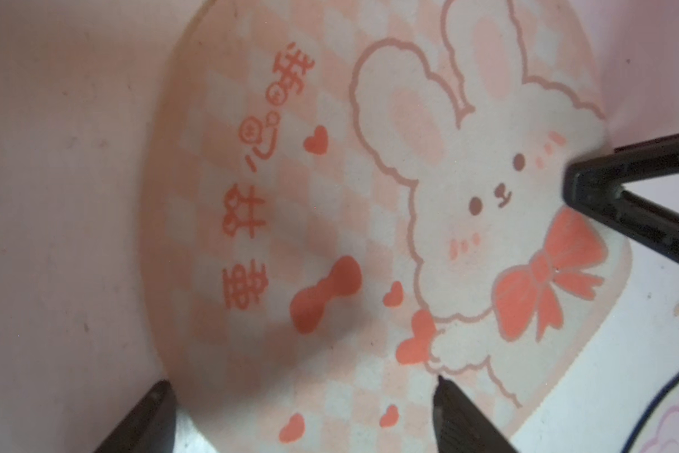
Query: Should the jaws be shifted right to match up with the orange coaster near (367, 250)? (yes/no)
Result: Yes
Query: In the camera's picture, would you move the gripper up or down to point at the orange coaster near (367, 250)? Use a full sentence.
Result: To be aimed dead at the orange coaster near (367, 250), I should move in my camera view up.
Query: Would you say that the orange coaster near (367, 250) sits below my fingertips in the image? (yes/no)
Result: No.
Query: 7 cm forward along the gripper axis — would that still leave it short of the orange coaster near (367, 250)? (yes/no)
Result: No
